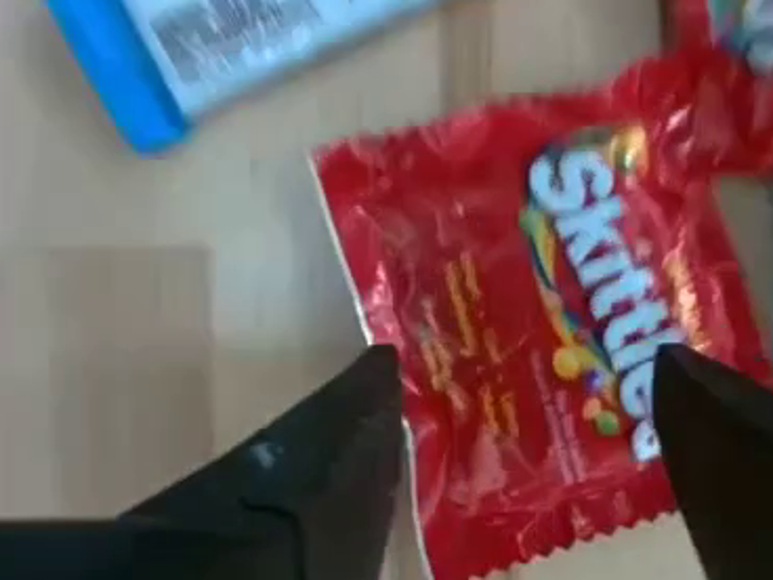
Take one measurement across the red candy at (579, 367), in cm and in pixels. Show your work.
True size ≈ 7.9 cm
Edge pixels: (504, 103), (624, 525)
Size in the image = √((624 - 504)² + (525 - 103)²) = 439 px
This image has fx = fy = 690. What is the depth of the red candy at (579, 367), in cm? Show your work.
Depth = focal length × true size / size in the image = 690 × 7.9 / 439 = 12.4 cm
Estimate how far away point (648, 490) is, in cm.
12.2
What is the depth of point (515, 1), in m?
0.132
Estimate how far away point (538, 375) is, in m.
0.120
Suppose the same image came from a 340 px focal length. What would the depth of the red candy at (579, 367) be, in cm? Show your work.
Depth = focal length × true size / size in the image = 340 × 7.9 / 439 = 6.1 cm
